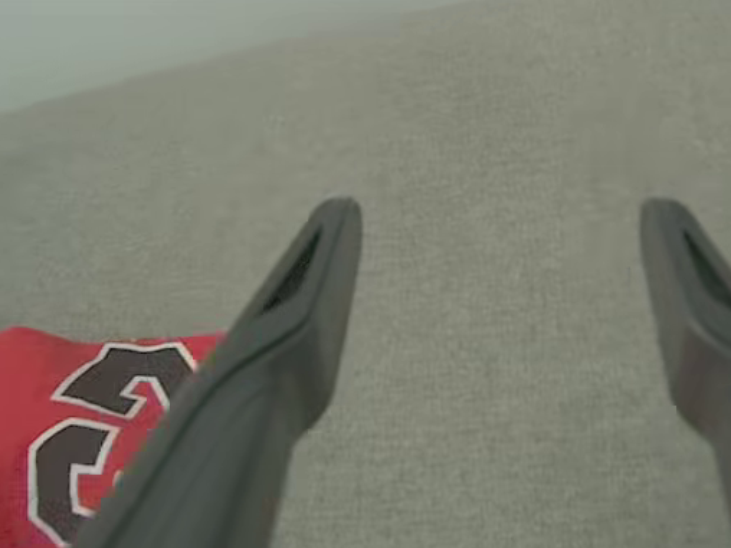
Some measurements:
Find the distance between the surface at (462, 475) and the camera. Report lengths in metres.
roughly 0.24 metres

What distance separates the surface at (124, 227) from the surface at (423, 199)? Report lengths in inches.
roughly 7 inches

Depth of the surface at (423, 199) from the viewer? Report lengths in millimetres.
roughly 327 millimetres

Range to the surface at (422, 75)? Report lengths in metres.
roughly 0.40 metres

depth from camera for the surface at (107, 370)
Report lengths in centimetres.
roughly 29 centimetres

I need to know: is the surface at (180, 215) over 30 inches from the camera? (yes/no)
no

